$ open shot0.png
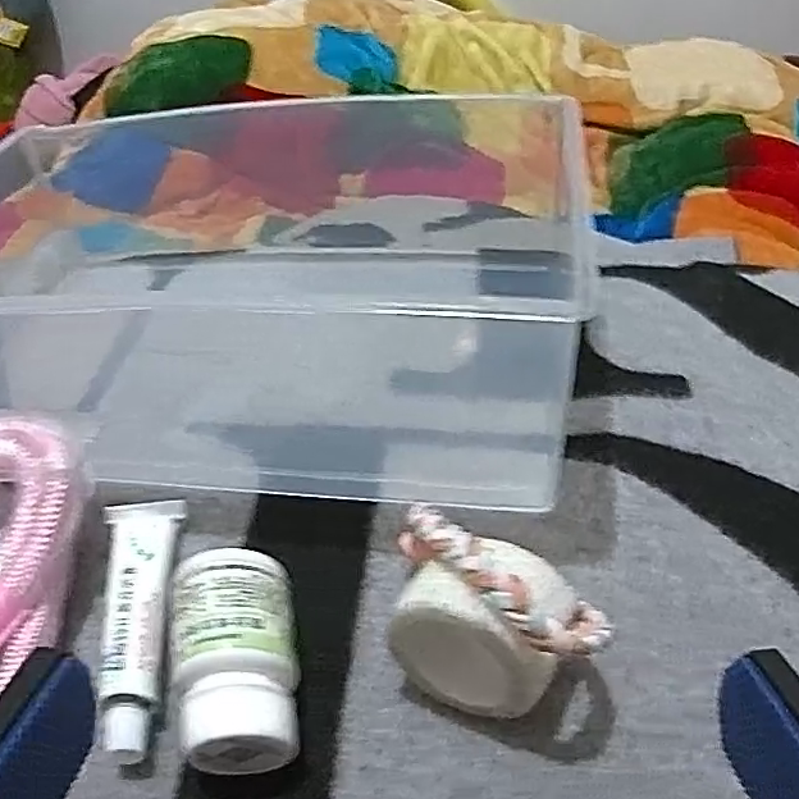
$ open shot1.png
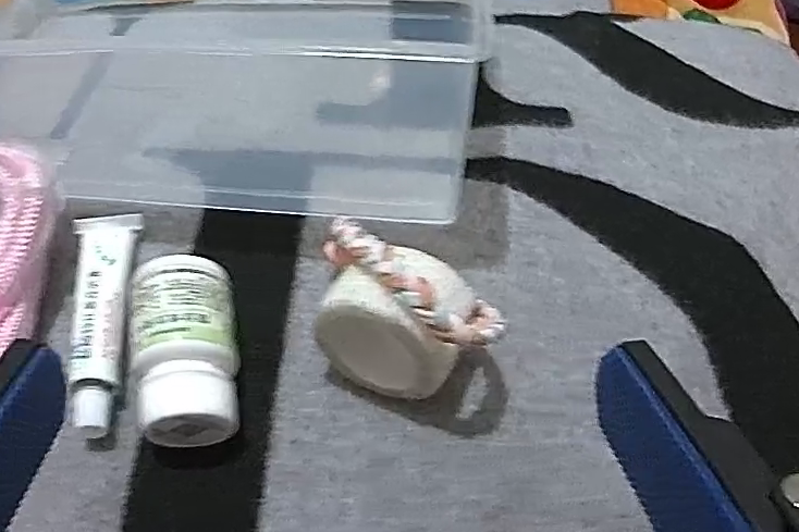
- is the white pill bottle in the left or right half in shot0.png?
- left
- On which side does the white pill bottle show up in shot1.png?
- left
